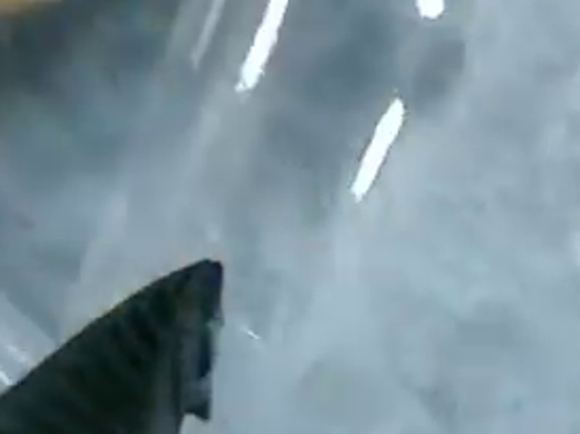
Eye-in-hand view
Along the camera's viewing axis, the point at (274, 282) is 16.7 centimetres out.
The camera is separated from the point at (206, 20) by 14.4 centimetres.
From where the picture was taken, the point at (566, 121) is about 14.8 centimetres away.
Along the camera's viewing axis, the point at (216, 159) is 15.6 centimetres out.
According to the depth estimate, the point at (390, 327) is 16.9 centimetres from the camera.
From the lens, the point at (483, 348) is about 17.0 centimetres away.
